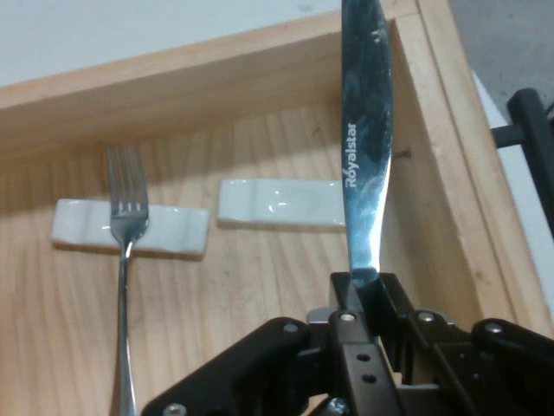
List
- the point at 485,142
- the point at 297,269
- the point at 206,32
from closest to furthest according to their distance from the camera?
the point at 485,142 → the point at 297,269 → the point at 206,32

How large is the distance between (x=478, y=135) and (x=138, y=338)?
268 mm

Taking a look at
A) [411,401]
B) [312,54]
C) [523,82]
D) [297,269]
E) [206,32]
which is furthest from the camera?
[523,82]

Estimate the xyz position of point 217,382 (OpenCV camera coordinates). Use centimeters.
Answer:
(-1.2, 3.6, 10.8)

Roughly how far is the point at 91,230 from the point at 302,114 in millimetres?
188

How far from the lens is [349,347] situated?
0.118 meters

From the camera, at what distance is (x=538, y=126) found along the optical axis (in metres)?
0.375

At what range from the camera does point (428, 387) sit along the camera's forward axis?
4.36 inches

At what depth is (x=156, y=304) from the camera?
0.389 m

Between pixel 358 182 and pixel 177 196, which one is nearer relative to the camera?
pixel 358 182

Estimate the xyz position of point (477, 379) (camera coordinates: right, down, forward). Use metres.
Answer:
(0.039, 0.033, 0.103)

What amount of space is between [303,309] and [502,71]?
1072 mm

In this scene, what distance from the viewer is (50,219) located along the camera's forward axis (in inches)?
16.37

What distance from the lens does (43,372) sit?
1.260 feet

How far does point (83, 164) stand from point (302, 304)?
20.9 cm

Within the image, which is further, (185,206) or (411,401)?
(185,206)

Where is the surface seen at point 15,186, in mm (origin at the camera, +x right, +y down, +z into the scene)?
(-212, -17, 427)

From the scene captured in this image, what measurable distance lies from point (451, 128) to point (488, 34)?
1103mm

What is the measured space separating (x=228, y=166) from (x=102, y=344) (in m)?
0.162

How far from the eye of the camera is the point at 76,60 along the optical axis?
456 mm

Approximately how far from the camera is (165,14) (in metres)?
0.459

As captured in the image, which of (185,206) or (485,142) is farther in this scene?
(185,206)

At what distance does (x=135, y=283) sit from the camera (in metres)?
0.395
